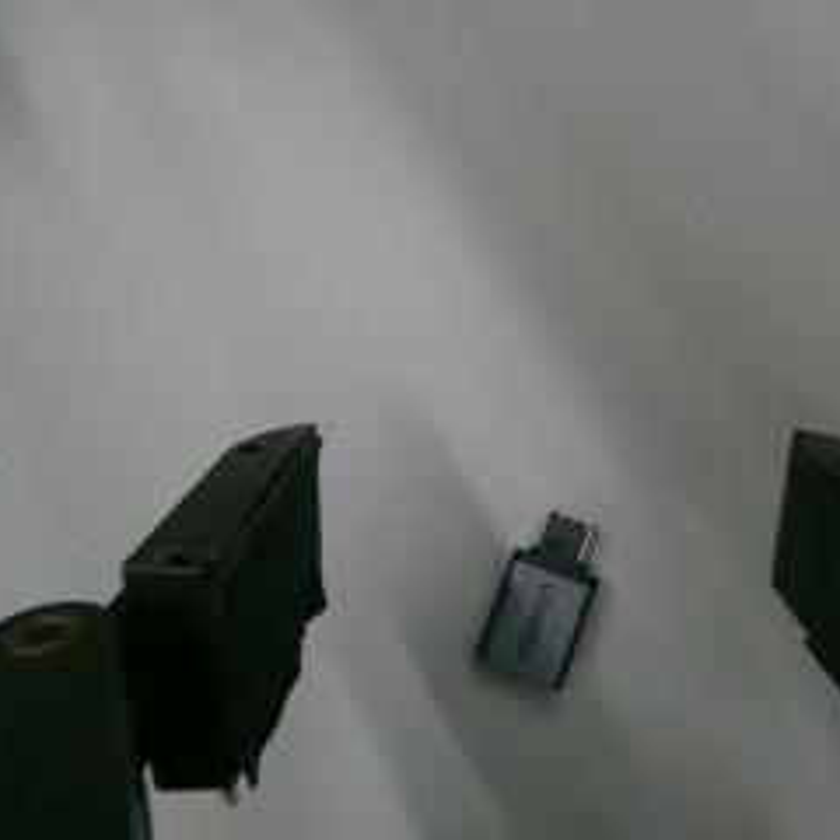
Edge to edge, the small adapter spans 1.3 cm.
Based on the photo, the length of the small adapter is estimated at 2.5 cm.
